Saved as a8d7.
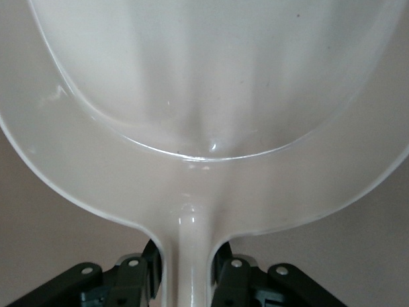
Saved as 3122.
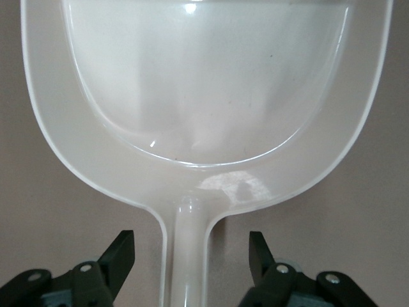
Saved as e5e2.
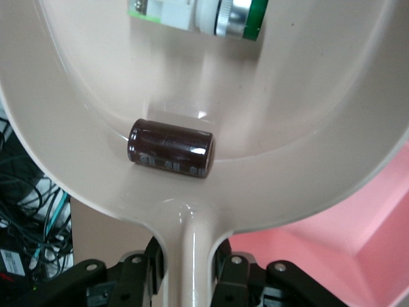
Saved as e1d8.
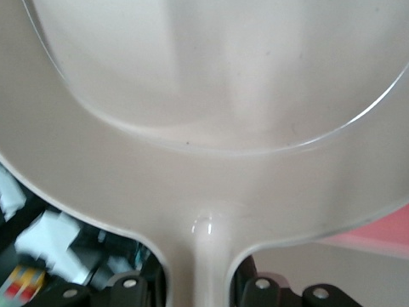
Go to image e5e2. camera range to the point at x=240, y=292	0.09 m
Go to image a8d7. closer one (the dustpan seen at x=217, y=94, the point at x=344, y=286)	the dustpan seen at x=217, y=94
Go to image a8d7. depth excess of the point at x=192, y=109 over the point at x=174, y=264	0.04 m
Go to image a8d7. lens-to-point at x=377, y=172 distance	0.12 m
